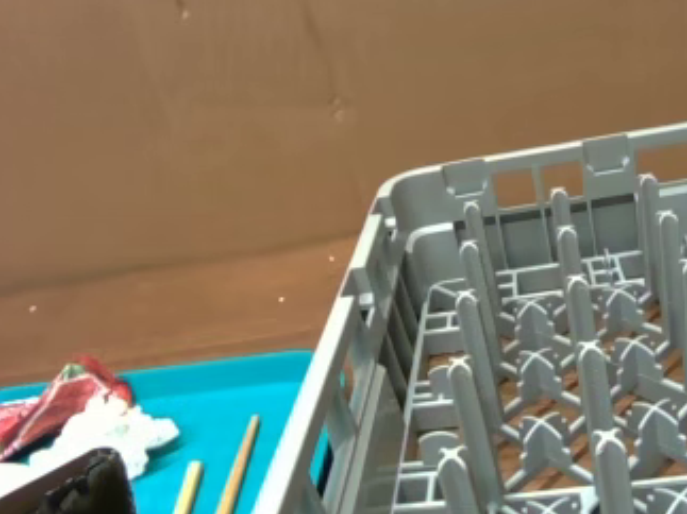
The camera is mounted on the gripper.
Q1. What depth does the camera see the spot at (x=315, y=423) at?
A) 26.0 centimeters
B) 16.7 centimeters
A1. A) 26.0 centimeters

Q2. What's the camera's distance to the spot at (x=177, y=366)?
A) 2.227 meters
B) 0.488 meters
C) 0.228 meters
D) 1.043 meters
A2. B) 0.488 meters

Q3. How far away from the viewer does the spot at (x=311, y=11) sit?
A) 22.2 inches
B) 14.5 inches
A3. A) 22.2 inches

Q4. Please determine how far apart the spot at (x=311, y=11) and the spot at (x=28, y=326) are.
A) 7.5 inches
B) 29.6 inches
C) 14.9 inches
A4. C) 14.9 inches

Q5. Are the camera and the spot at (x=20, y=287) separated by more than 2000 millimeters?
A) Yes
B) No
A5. B) No

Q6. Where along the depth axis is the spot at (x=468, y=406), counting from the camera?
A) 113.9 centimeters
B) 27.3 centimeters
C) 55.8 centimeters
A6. B) 27.3 centimeters

